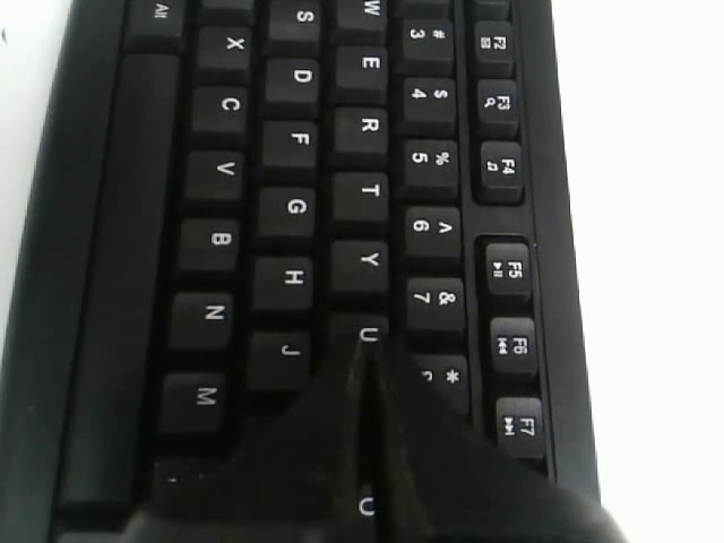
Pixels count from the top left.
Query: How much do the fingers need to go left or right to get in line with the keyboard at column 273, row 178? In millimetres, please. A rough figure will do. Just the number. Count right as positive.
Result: -24
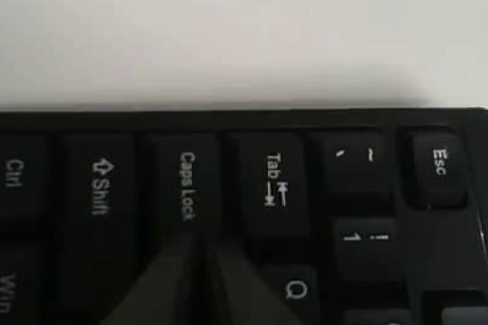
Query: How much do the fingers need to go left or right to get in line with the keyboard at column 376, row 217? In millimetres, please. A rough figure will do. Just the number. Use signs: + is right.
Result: +39
